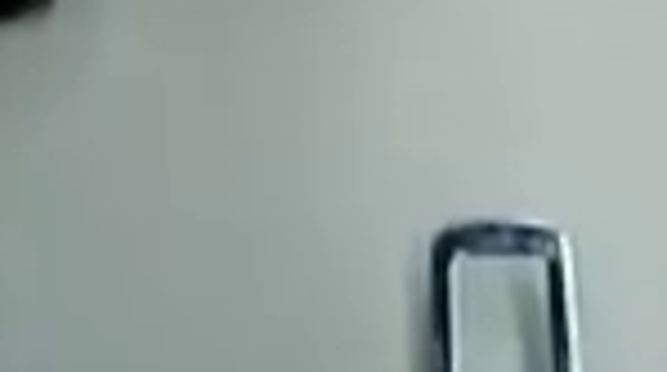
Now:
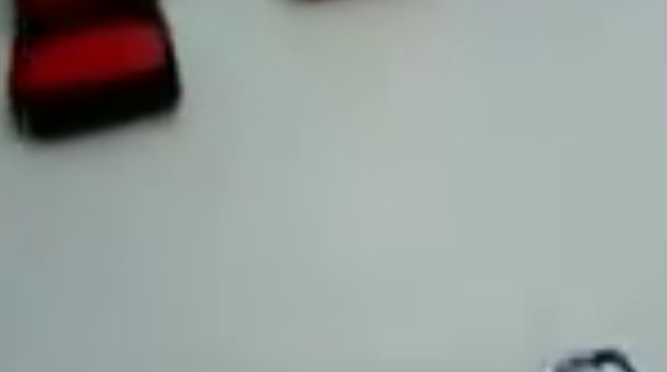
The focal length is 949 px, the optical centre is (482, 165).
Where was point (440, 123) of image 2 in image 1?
[400, 36]
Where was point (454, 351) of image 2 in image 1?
out of view
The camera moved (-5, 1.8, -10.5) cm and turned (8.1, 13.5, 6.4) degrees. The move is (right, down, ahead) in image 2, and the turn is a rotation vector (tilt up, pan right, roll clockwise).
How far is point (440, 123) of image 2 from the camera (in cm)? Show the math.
Same point in image 1: (400, 36)
Lens distortion: small
Without the rotation = (400, 36) rotated by (-8.1, -13.5, -6.4) degrees = (160, 191)
Disparity in x = 160 − 440 = -280 px
Pixels from centre = 160 − 482 = -322 px
Depth = (focal length × move right − pixels from centre × move ahead) / disparity = (949 × (-5) − (-322) × (-10.5)) / (-280) = (-4745 − 3381) / (-280) = -8126 / (-280) = 29.0 cm
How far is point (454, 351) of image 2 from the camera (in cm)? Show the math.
Same point in image 1: out of view, so can't triangulate
Estimated depth ≈ 23.1 cm
